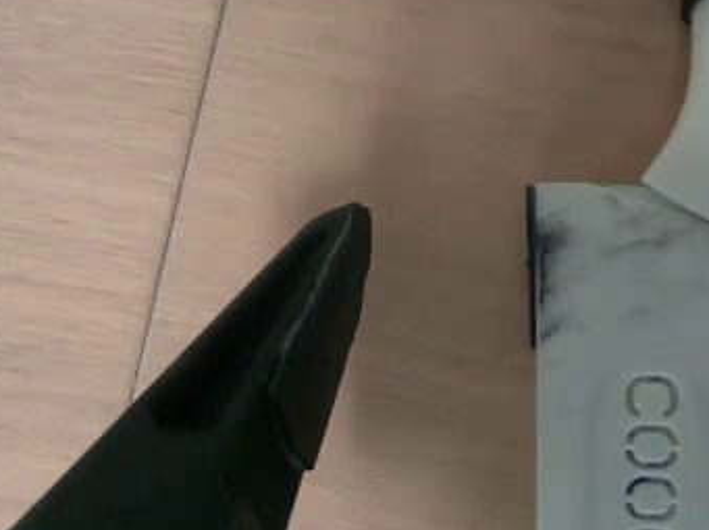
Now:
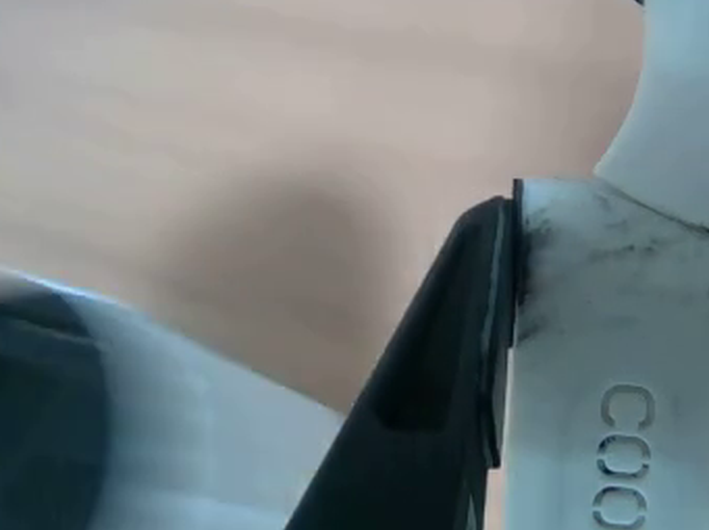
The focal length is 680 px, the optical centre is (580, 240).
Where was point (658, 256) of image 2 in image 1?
moved
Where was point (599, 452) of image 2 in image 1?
moved
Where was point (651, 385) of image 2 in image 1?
moved
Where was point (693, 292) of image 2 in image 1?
moved
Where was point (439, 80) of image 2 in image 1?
out of view
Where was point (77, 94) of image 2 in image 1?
out of view
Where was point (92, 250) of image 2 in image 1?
out of view
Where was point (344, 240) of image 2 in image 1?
out of view
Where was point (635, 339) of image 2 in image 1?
moved
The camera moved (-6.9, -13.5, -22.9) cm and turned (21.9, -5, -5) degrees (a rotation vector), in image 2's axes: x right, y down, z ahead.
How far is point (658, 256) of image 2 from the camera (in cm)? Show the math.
Match in image 1: it moved, so can't triangulate
Depth ~ 12.8 cm
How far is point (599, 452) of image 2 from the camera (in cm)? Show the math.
Match in image 1: it moved, so can't triangulate
Depth ~ 12.7 cm
